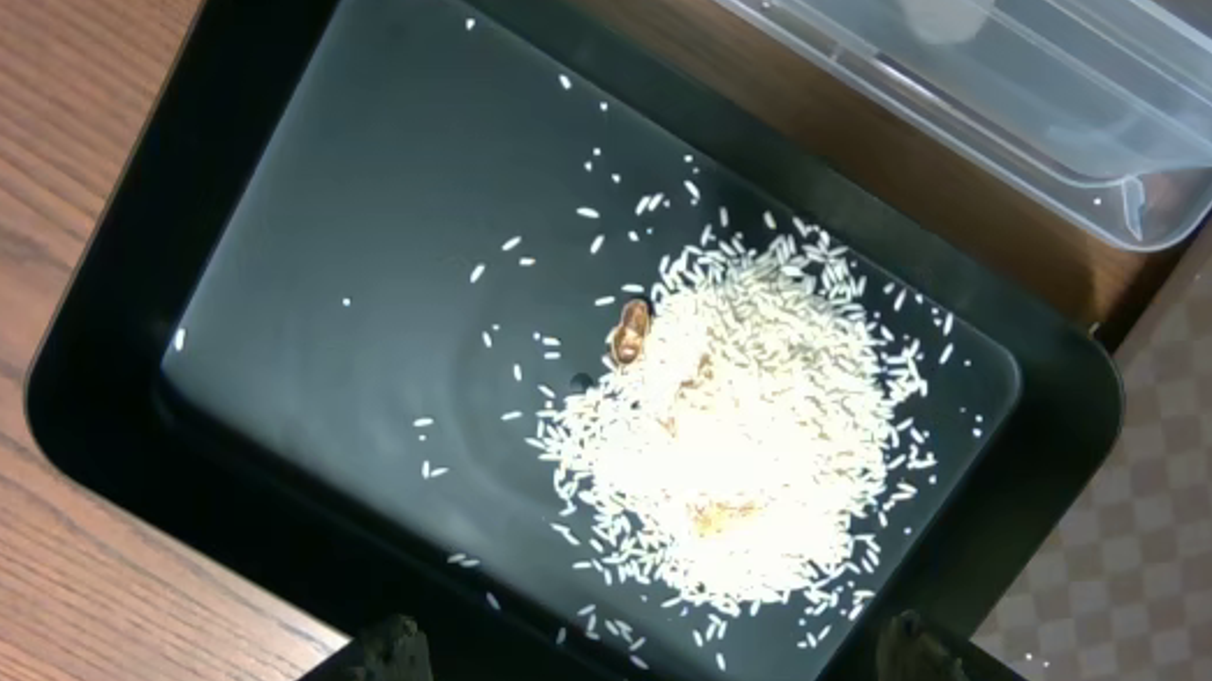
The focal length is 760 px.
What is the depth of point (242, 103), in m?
0.219
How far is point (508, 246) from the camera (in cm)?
24.0
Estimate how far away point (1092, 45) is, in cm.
15.1
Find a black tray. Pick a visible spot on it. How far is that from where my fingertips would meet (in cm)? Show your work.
Where the fingertips would meet: at (640, 655), depth ≈ 9.5 cm
Black tray: at (249, 471), depth ≈ 25.5 cm
Forward = object depth − fingertip depth = 25.5 − 9.5 = 16.0 cm
Right of the fingertips ≈ -13.5 cm
Down from the fingertips ≈ -0.6 cm
Total distance = √(forward² + right² + down²) = √(16.0² + (-13.5)² + (-0.6)²) = 20.9 cm
